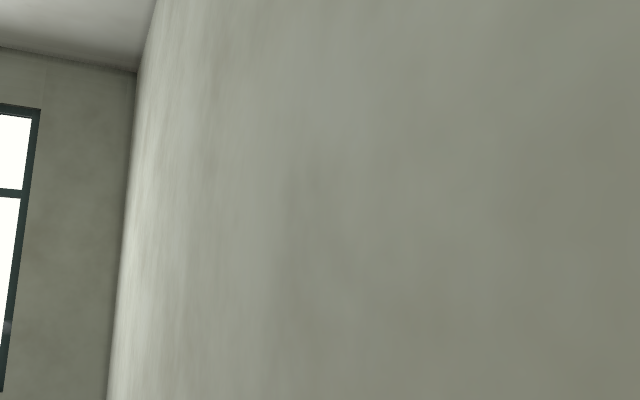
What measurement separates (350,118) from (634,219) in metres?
0.243

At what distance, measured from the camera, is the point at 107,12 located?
2.284 meters

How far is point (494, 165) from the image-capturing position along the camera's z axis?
0.251 meters

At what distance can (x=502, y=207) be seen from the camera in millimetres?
243

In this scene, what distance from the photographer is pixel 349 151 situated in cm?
39.5

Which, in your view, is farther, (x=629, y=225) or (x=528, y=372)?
(x=528, y=372)

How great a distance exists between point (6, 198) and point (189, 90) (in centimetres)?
195.1

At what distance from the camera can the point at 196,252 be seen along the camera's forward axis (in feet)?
2.906

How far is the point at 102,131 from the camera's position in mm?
2749

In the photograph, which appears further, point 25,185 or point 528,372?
point 25,185

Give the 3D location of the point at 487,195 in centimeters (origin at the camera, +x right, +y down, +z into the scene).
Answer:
(8.4, -0.2, 25.3)

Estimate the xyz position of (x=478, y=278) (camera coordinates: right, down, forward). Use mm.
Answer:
(79, 39, 253)

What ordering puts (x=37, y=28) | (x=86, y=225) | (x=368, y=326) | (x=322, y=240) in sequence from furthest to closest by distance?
(x=86, y=225) > (x=37, y=28) > (x=322, y=240) > (x=368, y=326)

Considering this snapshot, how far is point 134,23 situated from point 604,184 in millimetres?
2521

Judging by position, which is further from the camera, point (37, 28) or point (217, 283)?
point (37, 28)

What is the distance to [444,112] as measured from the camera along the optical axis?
291mm

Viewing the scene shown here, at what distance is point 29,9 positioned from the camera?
2.272 metres

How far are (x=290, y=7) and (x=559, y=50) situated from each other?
1.285 ft

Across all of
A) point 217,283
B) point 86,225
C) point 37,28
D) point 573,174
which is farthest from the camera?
point 86,225

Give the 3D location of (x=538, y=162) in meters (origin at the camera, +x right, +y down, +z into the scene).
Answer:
(0.097, -0.017, 0.226)

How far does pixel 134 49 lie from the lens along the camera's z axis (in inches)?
103.04

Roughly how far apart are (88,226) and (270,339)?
7.940 feet

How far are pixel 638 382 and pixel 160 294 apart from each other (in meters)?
1.168
